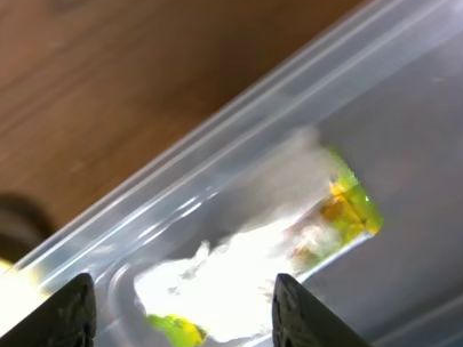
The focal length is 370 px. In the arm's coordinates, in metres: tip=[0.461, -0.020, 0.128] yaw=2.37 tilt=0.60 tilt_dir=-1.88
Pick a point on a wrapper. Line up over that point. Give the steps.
Wrapper: at (257, 269)
Spot straight below the gripper: (243, 253)
Error right in the image ≈ 0.008 m
Error up in the image ≈ -0.009 m
Image right, in the arm's axes = (cos(yaw), sin(yaw)) = (cos(2.37), sin(2.37)) = (-0.717, 0.697)
Image up, in the arm's axes = (-sin(yaw), cos(yaw)) = (-0.697, -0.717)
Move = error right · image right + error up · image up = 0.008 · (-0.717, 0.697) + (-0.009) · (-0.697, -0.717) = (0.001, 0.012) m
Goal = tip + move = (0.461, -0.020) + (0.001, 0.012) = (0.462, -0.008) m
Length of the move = √(0.001² + 0.012²) = 0.012 m
Lined up before moving (within 0.02 m)? 0.012 < 0.02, so yes
